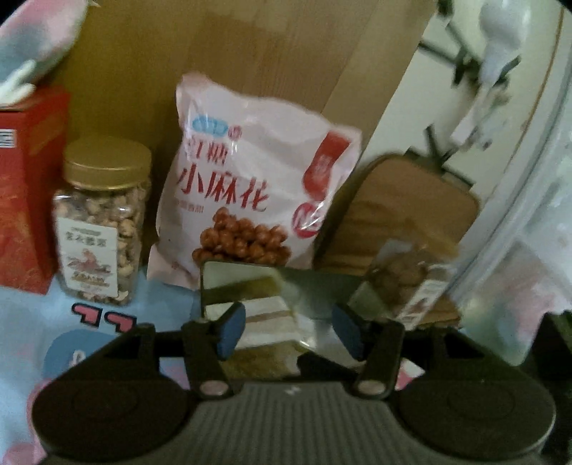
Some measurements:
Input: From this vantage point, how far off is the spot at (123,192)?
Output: Looks like 19.0cm.
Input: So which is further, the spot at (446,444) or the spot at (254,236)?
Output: The spot at (254,236) lies farther out.
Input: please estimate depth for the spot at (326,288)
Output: I'd estimate 30.8cm.
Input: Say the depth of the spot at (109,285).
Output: It's 21.3cm away.
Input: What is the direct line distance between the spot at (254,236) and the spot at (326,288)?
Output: ~10.3cm
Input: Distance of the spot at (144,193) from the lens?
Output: 21.8cm, roughly.
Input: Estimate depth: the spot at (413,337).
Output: Somewhere near 8.9cm.
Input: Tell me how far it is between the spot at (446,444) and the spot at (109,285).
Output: About 27.5cm.
